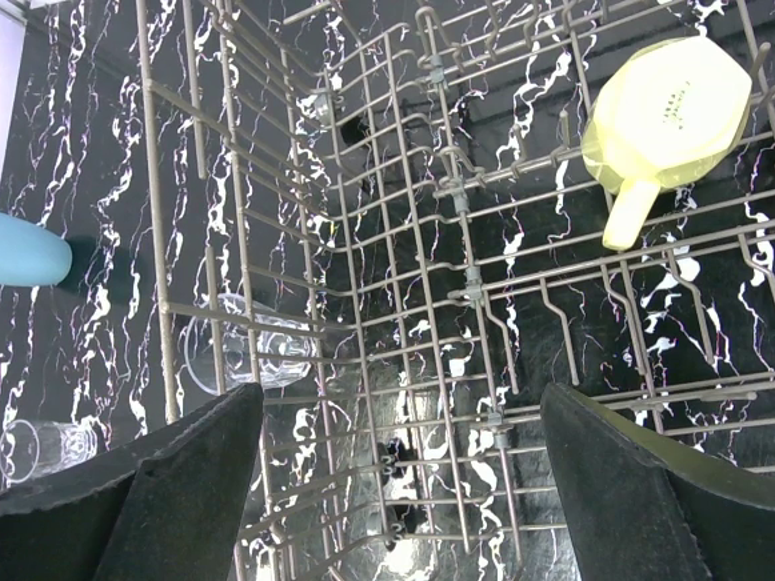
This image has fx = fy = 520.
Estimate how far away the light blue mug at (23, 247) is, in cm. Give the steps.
Physical span ≈ 7.5 cm
Edges: (23, 220), (23, 285)
Span in pixels = 285 - 220 = 65 px
Distance = focal length · physical span / span in pixels = 520 · 7.5 / 65 = 60.0 cm
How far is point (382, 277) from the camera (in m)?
0.475
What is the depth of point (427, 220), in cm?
44.1
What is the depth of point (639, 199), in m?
0.301
